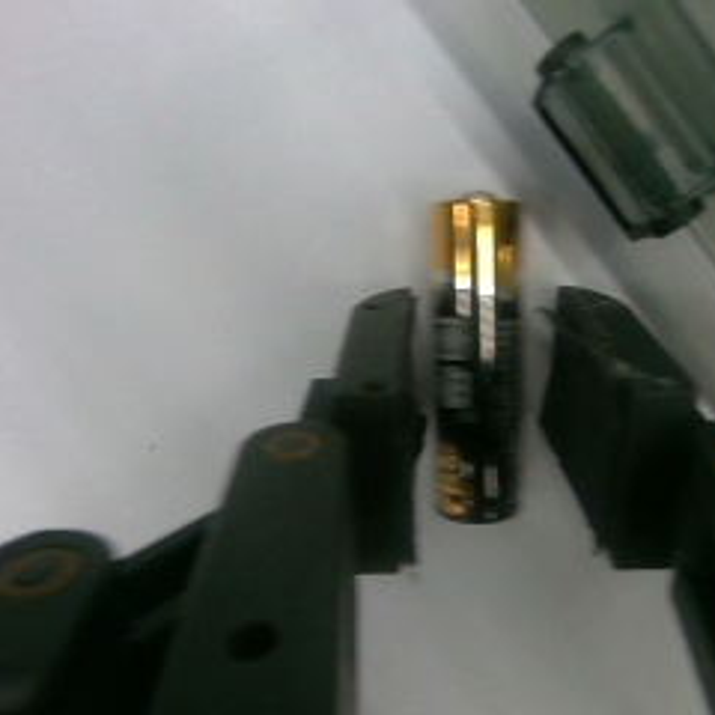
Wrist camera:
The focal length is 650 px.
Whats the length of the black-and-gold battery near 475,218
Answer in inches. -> I'd say 1.8 inches.
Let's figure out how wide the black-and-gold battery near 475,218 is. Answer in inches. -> Best guess: 0.4 inches.
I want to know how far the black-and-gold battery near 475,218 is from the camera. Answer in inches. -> Depth: 3.3 inches.
